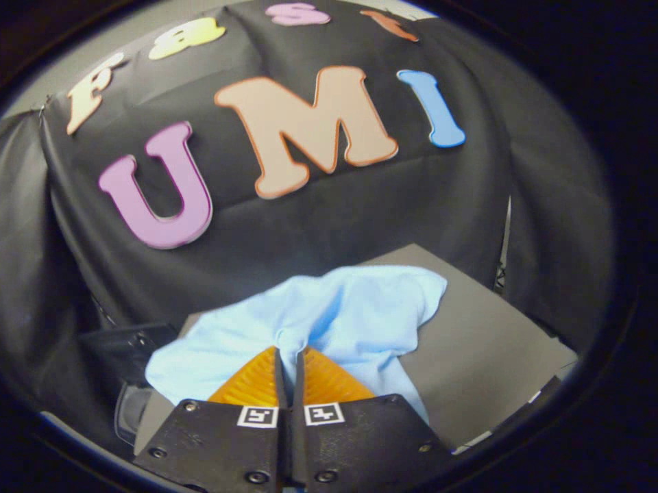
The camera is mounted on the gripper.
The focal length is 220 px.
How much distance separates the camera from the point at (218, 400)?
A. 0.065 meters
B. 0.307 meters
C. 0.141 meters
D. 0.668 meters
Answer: A.
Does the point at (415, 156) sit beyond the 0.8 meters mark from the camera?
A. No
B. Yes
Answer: A.
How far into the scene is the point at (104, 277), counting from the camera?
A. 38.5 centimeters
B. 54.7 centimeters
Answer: A.
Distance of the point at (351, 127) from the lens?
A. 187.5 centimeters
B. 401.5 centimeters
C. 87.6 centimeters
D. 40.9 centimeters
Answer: D.
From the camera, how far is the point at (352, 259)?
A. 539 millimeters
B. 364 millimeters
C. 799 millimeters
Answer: A.
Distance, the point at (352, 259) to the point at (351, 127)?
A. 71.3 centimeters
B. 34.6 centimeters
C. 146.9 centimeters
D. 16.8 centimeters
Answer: B.
